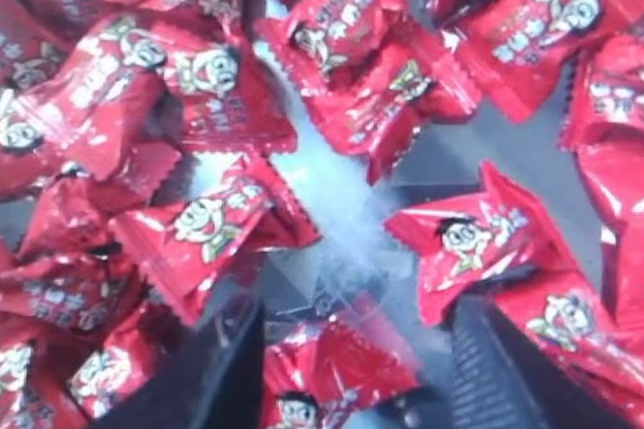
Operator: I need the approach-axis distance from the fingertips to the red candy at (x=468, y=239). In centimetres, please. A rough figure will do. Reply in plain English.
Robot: The gripper's remaining advance to be level with the red candy at (x=468, y=239) is 3 cm.
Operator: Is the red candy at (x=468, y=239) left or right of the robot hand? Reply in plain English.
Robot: The red candy at (x=468, y=239) lies to the gripper's right.
